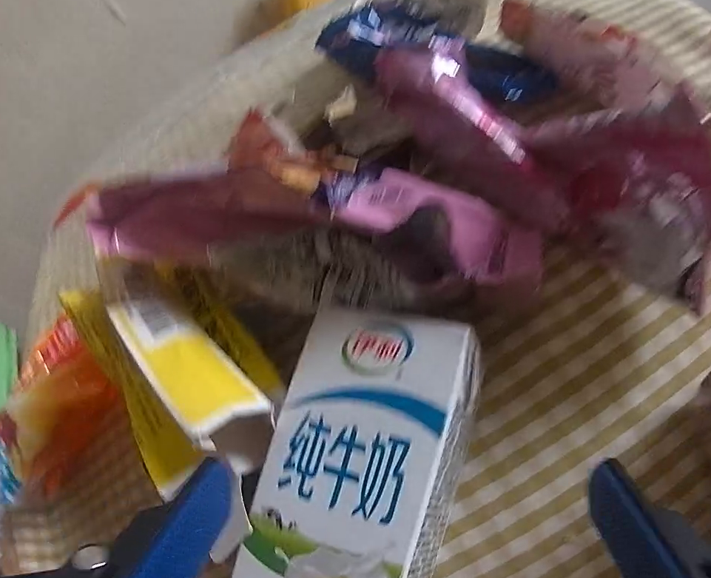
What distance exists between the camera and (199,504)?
9.0 centimetres

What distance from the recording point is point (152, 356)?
0.13 metres

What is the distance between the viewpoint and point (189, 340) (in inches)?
5.44

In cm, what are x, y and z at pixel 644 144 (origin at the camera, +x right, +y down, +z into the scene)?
(9.2, -5.0, 12.2)

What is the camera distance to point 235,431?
11.9cm

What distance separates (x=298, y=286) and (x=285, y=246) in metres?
0.01

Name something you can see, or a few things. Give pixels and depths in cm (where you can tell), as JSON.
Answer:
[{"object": "white milk carton", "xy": [351, 493], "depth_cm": 11.3}, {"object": "yellow box", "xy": [181, 374], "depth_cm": 12.5}, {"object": "blue wrapper", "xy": [381, 41]}, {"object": "orange snack bag", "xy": [55, 404], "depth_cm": 18.5}]

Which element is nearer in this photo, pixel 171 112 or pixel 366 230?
pixel 366 230

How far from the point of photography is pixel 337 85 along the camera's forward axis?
26.6cm

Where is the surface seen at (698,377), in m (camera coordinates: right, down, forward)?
(0.115, 0.027, 0.119)

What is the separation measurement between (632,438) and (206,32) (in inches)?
26.76

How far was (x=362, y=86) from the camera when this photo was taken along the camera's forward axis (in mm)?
235

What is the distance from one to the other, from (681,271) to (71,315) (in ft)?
0.74

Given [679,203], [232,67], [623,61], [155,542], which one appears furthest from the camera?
[232,67]

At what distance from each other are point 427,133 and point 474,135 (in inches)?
0.85

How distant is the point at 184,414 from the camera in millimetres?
113

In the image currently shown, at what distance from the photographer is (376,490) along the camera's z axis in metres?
0.11

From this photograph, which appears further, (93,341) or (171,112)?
(171,112)
